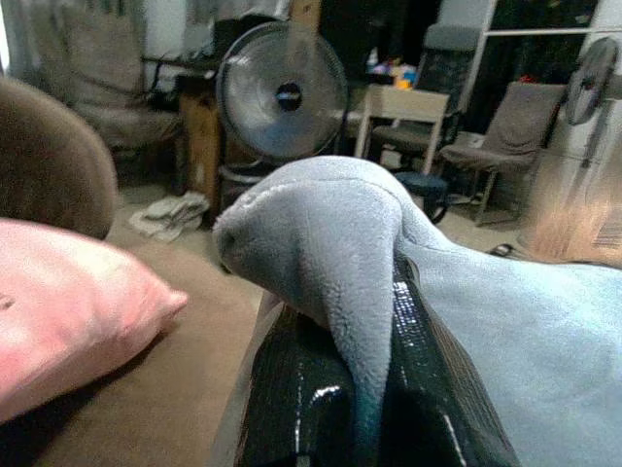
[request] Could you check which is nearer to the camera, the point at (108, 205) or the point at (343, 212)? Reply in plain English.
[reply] I'd say the point at (343, 212).
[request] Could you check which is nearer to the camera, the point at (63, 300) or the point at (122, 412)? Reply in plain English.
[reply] I'd say the point at (63, 300).
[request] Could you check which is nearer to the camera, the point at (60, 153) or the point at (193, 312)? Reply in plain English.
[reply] I'd say the point at (193, 312).
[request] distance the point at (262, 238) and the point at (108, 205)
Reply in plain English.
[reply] Just about 0.722 m.
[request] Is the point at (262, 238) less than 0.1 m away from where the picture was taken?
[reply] Yep.
